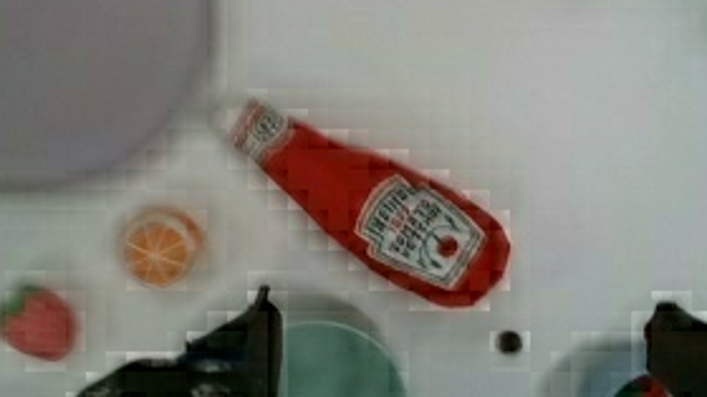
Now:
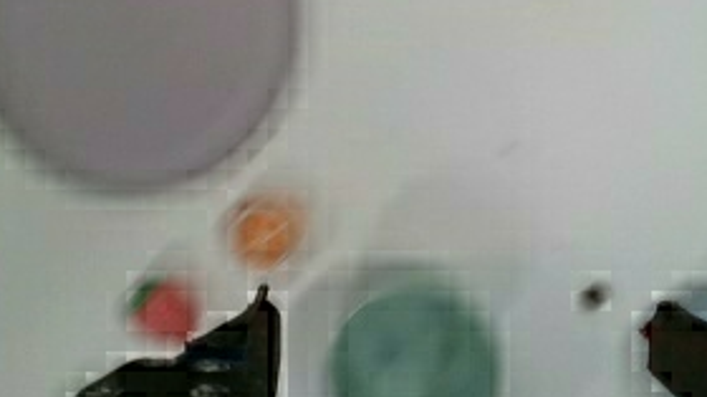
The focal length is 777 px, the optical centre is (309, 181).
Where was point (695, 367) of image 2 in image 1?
on the gripper
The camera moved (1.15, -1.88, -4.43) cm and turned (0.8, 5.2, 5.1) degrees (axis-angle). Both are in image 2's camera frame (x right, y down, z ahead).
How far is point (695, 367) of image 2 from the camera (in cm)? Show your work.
Match in image 1: it moves with the camera, so can't triangulate
Depth by eye ≈ 15.1 cm
